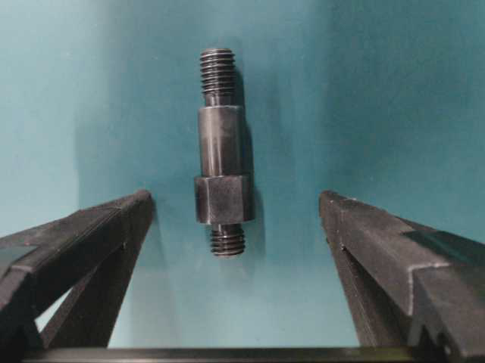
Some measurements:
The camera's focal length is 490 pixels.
- the dark threaded shaft at (226, 236)_width: 1 centimetre
